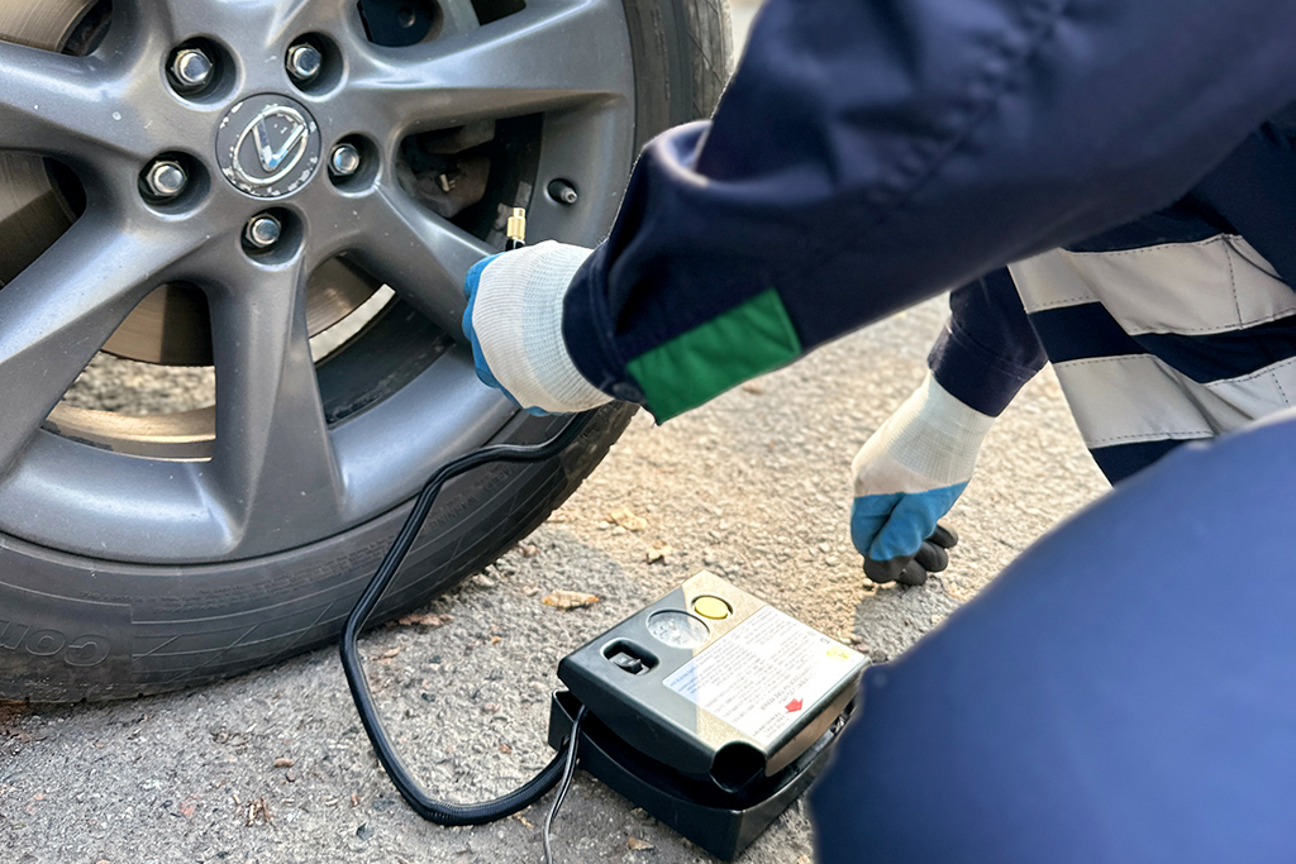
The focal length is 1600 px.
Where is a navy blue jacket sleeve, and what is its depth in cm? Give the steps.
Position in the image: (986, 344)
Endpoints: (980, 411), (994, 271)
Size in pixels = √((994 - 980)² + (411 - 271)²) = 141 px
Real size ≈ 10.6 cm
Depth = focal length × real size / size in pixels = 1600 × 10.6 / 141 = 120.3 cm
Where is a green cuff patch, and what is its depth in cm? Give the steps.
Position in the image: (716, 357)
Endpoints: (644, 391), (790, 319)
Size in pixels = √((790 - 644)² + (391 - 319)²) = 163 px
Real size ≈ 8.1 cm
Depth = focal length × real size / size in pixels = 1600 × 8.1 / 163 = 79.5 cm
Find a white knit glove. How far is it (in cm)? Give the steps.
Position in the image: (913, 473)
Endpoints: (866, 555), (954, 397)
Size in pixels = √((954 - 866)² + (555 - 397)²) = 181 px
Real size ≈ 14.0 cm
Depth = focal length × real size / size in pixels = 1600 × 14.0 / 181 = 123.8 cm
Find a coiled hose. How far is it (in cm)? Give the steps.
Position in the image: (376, 595)
Endpoints: (430, 820), (466, 454)
Size in pixels = √((466 - 430)² + (820 - 454)²) = 368 px
Real size ≈ 24.4 cm
Depth = focal length × real size / size in pixels = 1600 × 24.4 / 368 = 106.1 cm
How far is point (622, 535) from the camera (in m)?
1.310
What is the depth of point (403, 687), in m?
1.121
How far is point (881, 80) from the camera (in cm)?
70.6
